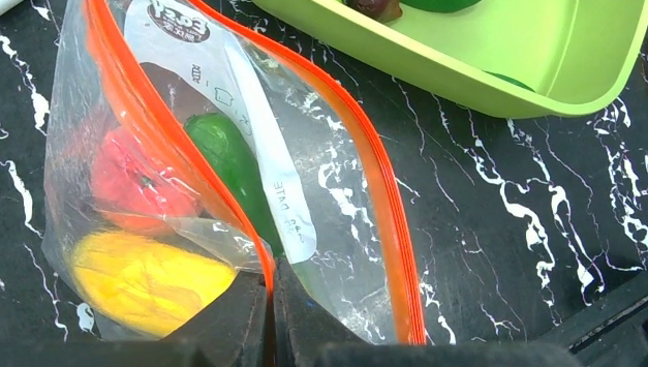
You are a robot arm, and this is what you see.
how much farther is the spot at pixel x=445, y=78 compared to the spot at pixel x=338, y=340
Roughly 282 mm farther from the camera.
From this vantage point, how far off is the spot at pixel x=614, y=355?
Roughly 420 mm.
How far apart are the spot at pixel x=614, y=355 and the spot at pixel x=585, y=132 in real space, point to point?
About 208 mm.
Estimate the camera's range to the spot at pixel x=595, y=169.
About 456 mm.
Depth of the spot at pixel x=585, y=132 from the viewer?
I'd estimate 462 mm.
